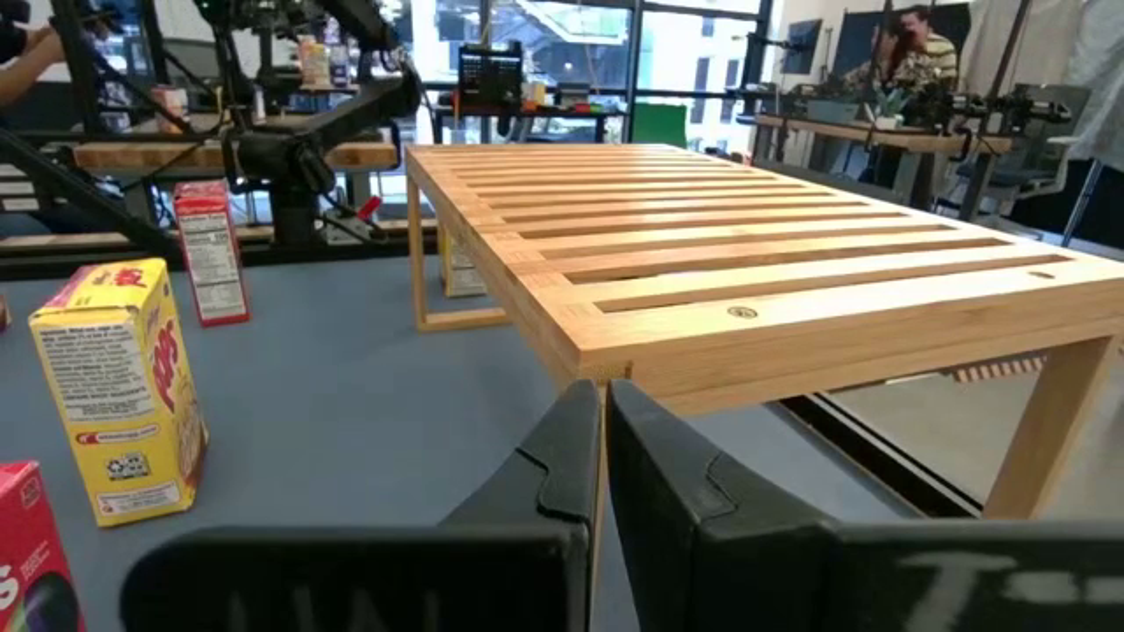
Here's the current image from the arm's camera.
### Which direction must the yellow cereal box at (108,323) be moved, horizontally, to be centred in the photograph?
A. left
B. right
B.

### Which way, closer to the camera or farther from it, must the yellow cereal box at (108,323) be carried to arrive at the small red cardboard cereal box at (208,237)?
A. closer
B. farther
B.

